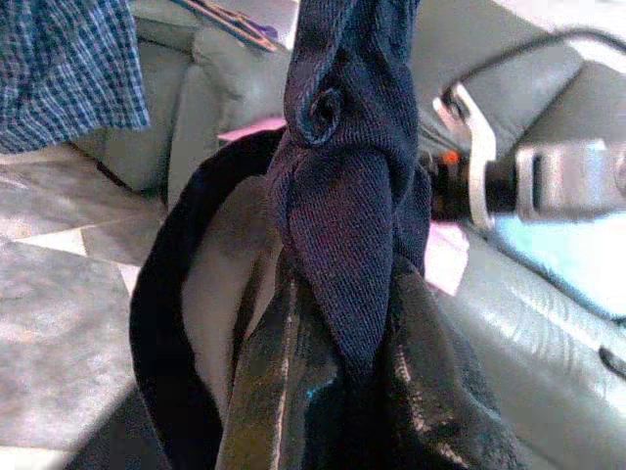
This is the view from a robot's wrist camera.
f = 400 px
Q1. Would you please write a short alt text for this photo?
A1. Dark blue fabric held up close to the camera, with a grey-green sofa and a robot arm behind it.

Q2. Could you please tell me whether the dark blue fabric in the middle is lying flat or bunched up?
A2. The dark blue fabric is bunched up.

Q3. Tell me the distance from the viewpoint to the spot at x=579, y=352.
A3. 0.834 m.

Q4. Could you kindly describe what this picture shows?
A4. A bunched piece of dark blue fabric is held in front of the camera in a room with grey-green sofas, a tiled floor, a blue checked cloth at the upper left and part of a robot arm on the right.

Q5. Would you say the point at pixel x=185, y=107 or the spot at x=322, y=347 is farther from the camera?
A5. The point at pixel x=185, y=107.

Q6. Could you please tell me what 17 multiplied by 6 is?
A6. 17 multiplied by 6 is 102.

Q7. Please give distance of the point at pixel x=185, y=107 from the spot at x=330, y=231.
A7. 1.007 m.

